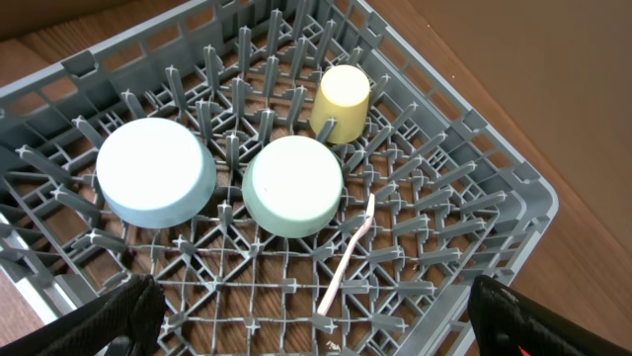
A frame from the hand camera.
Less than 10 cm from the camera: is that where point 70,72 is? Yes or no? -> No
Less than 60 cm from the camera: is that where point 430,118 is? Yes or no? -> Yes
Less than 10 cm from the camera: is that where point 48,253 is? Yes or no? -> No
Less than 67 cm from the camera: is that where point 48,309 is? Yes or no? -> Yes
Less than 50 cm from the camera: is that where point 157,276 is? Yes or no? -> Yes
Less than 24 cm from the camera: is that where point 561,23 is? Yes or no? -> No
